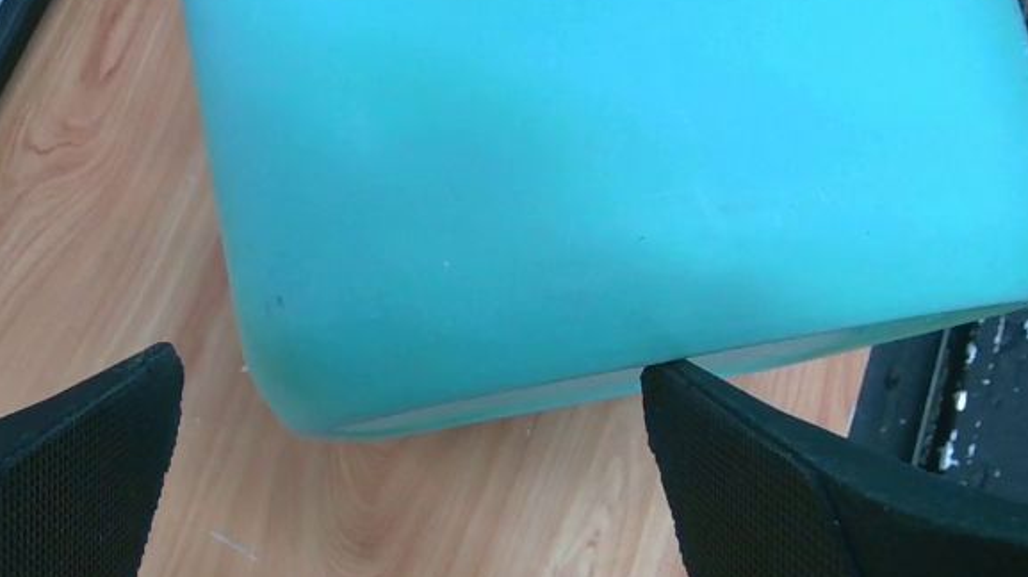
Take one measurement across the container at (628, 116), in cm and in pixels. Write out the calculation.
Actual size ≈ 15.8 cm
Edge pixels: (206, 145), (1020, 9)
Apparent size = sqrt((1020 - 206)^2 + (145 - 9)^2) = 825 px
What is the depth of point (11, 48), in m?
0.353
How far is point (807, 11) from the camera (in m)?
0.136
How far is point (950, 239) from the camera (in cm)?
13.1
